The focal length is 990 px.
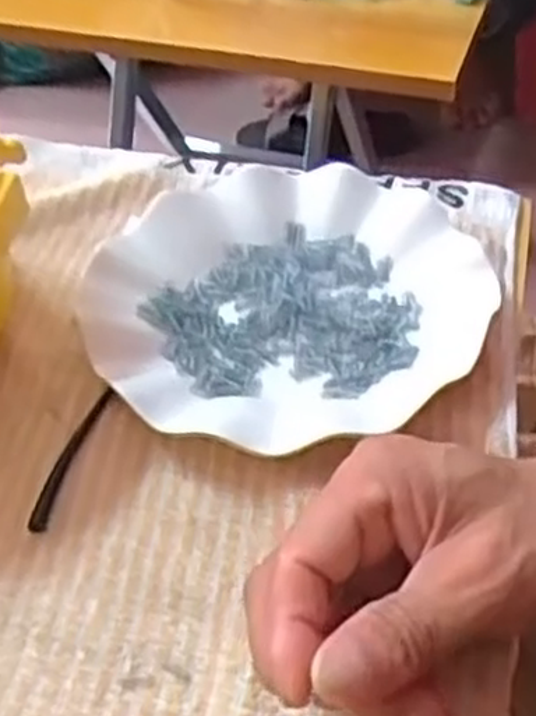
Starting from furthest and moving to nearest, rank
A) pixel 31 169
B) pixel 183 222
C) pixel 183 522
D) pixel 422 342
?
pixel 31 169 → pixel 183 222 → pixel 422 342 → pixel 183 522

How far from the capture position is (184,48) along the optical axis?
68.4 centimetres

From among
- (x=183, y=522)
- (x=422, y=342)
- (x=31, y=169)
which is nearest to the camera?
(x=183, y=522)

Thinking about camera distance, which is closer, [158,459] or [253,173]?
[158,459]

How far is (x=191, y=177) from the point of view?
0.557 metres

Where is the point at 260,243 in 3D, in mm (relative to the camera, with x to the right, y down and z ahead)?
(-3, -59, 506)

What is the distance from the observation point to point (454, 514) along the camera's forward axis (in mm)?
301

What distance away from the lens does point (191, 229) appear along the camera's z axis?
50.1cm

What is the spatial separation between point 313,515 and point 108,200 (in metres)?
0.292

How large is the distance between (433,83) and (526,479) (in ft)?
1.336

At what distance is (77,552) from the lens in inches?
15.54

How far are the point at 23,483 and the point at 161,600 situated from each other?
0.271 feet

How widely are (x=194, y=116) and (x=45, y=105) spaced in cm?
26.5

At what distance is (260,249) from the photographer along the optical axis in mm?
503

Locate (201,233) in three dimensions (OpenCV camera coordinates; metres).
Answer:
(-0.033, -0.063, 0.502)

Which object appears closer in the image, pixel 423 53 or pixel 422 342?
pixel 422 342

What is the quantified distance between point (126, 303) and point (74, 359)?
3.7 centimetres

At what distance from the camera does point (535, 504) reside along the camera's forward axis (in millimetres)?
298

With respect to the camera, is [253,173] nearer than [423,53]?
Yes

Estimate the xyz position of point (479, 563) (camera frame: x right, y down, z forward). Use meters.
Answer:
(0.062, 0.059, 0.287)

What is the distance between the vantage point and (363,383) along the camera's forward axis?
430 mm

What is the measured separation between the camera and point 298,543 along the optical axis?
0.989 feet

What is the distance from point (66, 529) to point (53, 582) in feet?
0.079
